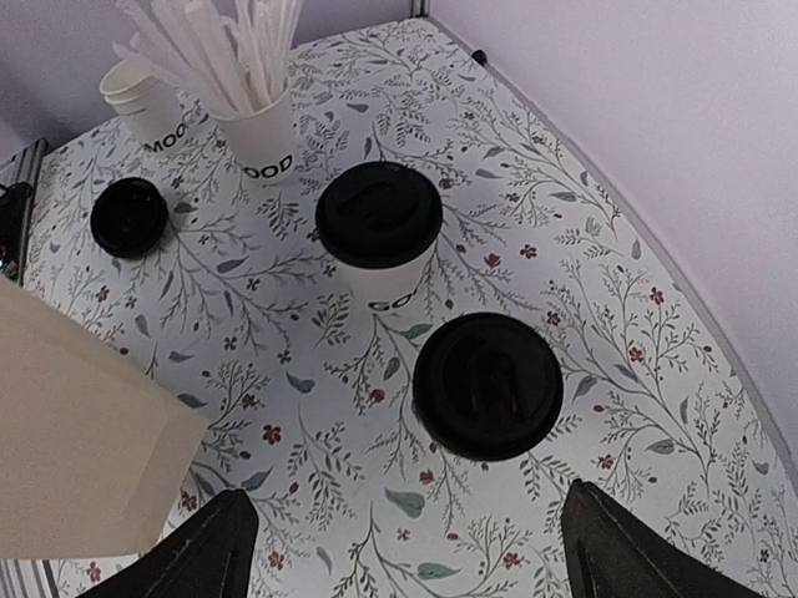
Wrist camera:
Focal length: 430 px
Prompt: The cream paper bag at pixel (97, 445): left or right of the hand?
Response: left

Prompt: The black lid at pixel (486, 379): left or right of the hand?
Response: right

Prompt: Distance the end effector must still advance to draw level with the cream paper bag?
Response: 5.9 cm

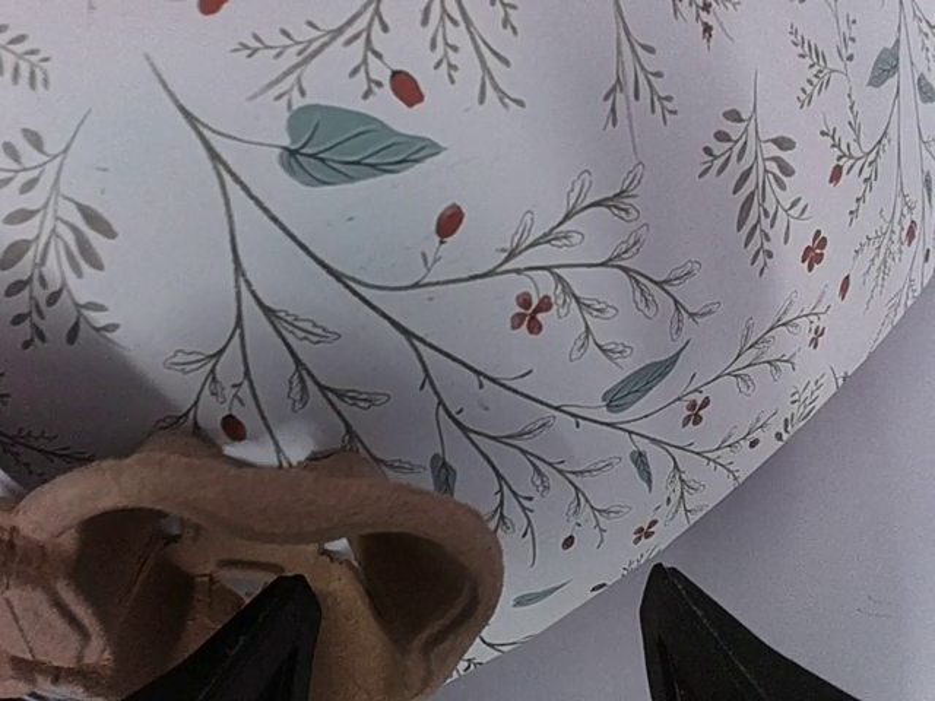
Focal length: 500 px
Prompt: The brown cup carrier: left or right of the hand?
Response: left

